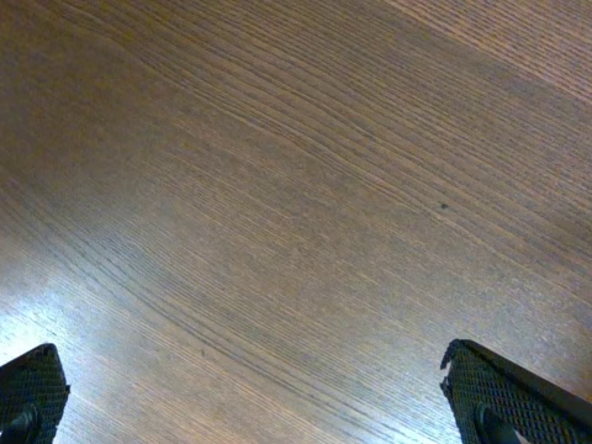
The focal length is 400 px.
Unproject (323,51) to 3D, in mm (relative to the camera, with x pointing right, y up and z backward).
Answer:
(18, 112, -265)

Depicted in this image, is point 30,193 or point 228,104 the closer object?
point 228,104

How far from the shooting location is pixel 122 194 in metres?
0.295

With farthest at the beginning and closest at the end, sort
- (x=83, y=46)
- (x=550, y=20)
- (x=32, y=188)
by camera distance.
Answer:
(x=32, y=188)
(x=83, y=46)
(x=550, y=20)

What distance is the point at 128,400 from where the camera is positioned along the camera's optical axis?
1.058 ft

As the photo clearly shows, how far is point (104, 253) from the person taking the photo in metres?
0.304

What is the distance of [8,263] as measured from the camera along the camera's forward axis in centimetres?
31.4

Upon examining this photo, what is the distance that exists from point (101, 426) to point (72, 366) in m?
0.058

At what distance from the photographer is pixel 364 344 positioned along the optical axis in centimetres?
29.4

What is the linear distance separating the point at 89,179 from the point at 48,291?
10.4 centimetres

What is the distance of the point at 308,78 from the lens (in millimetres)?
269

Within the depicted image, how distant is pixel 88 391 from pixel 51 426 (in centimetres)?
28.8

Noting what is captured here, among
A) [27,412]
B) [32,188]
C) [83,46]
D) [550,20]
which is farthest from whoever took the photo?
[32,188]

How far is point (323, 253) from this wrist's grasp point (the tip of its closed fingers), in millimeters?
194

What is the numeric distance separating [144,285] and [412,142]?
22.2 cm

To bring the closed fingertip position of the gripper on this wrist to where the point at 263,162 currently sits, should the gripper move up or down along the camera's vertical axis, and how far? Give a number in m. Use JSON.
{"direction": "up", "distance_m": 0.076}

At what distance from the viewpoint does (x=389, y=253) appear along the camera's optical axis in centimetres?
28.2

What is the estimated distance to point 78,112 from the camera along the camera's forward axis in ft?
0.945

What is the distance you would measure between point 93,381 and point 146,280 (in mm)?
107

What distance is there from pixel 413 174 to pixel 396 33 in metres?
0.090

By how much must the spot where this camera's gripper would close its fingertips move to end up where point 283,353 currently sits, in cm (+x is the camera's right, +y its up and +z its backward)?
(-0.1, -6.5, -20.7)

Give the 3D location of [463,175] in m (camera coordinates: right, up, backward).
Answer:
(0.107, 0.030, -0.269)

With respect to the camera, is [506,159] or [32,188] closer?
[506,159]

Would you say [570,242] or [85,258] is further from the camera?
[85,258]

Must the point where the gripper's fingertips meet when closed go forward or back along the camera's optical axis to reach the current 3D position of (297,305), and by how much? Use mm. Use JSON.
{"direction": "forward", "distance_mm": 200}

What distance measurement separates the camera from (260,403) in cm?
31.0

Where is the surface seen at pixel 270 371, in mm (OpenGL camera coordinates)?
(-20, -114, -305)
